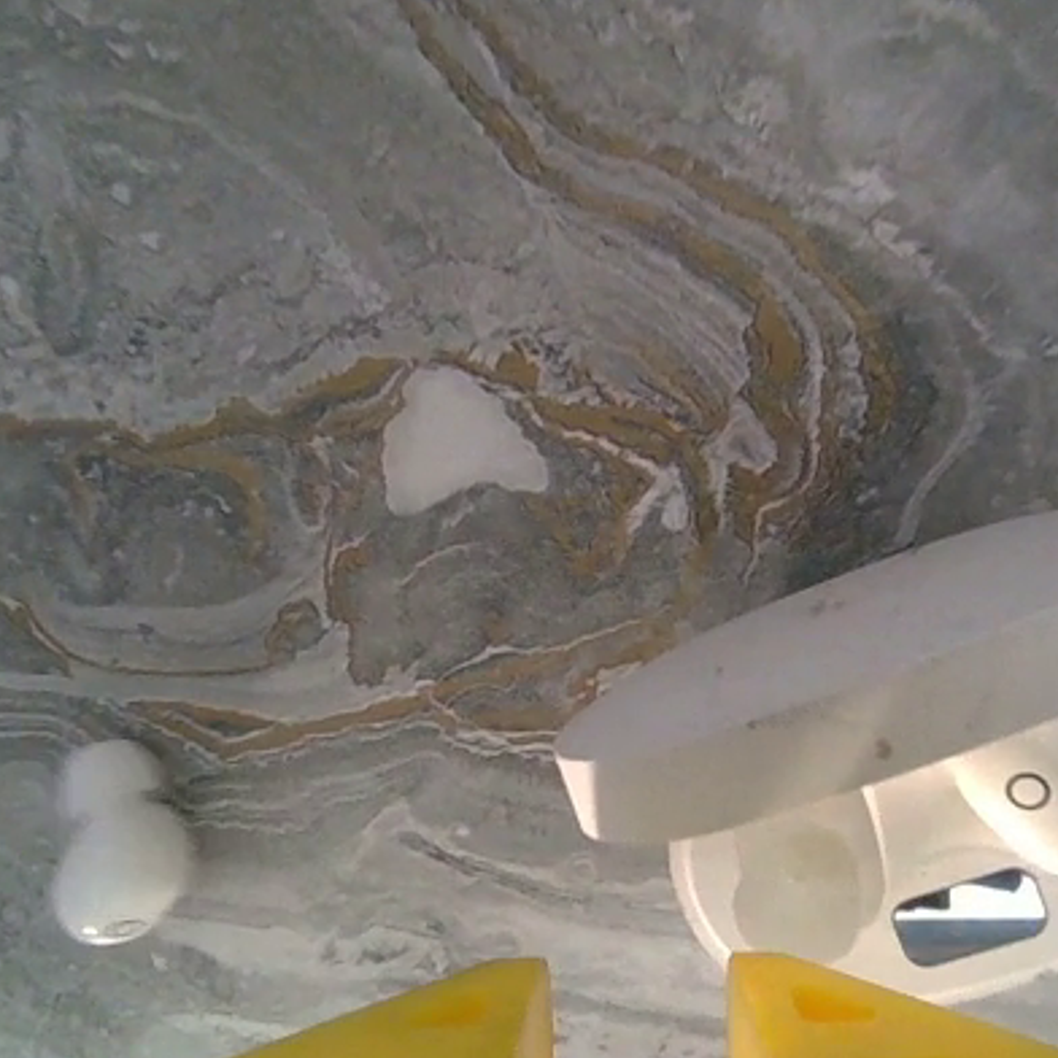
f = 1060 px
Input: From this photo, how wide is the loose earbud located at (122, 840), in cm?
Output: About 1.7 cm.
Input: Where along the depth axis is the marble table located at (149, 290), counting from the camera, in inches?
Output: About 5.4 in.
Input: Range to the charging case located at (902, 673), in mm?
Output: About 76 mm.
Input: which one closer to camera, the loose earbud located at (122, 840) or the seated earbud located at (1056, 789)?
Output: The seated earbud.
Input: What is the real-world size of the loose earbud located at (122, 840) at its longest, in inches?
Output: About 1.1 in.
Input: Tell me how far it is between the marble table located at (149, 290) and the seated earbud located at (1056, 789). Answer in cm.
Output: About 12.4 cm.
